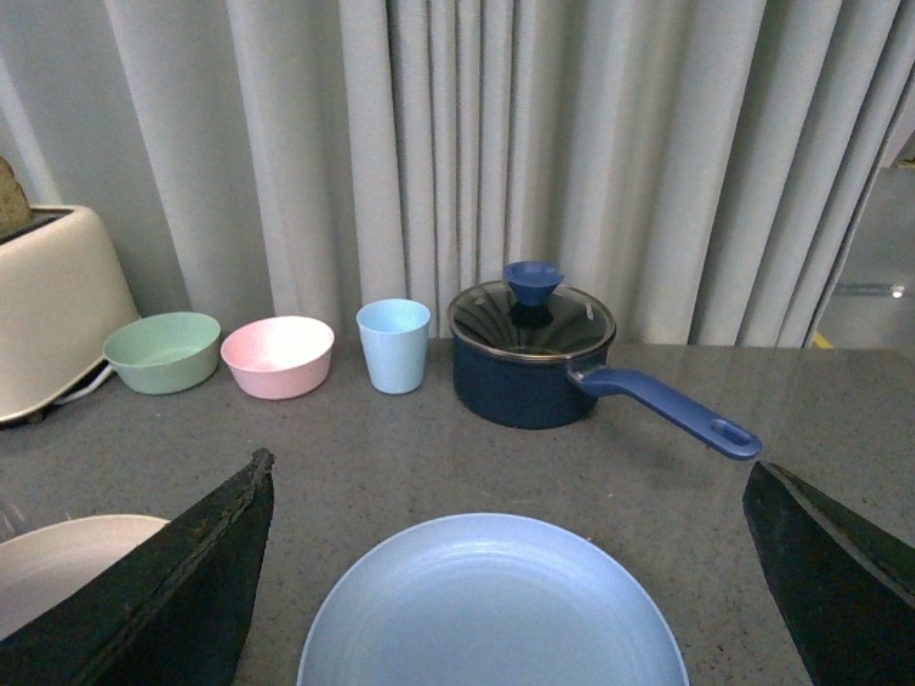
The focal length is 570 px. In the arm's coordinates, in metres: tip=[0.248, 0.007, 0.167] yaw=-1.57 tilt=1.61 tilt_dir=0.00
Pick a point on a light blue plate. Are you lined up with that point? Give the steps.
Light blue plate: at (492, 608)
Spot straight below the gripper: below the picture
Error right in the picture ~ 0.008 m
Error up in the picture ~ 0.175 m
Picture right, in the arm's axes = (cos(yaw), sin(yaw)) = (cos(-1.57), sin(-1.57)) = (0.001, -1.000)
Picture up, in the arm's axes = (-sin(yaw), cos(yaw)) = (1.000, 0.001)
Move = error right * picture right + error up * picture up = 0.008 * (0.001, -1.000) + 0.175 * (1.000, 0.001) = (0.175, -0.008) m
New position = tip + move = (0.248, 0.007) + (0.175, -0.008) = (0.423, -0.001) m
Distance to move = sqrt(0.175**2 + (-0.008)**2) = 0.175 m
Lined up (within 0.02 m)? 0.175 >= 0.02, so no
